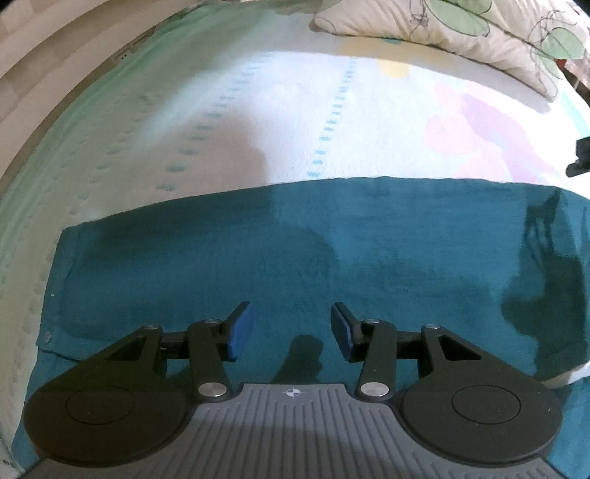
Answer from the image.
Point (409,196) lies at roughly 23.5 centimetres from the camera.
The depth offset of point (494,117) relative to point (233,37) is -17.3 centimetres.
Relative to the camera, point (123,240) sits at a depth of 23.3 centimetres.
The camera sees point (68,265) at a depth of 22.7 centimetres.
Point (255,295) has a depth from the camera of 20.1 centimetres.
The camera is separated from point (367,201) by 23.5 centimetres.
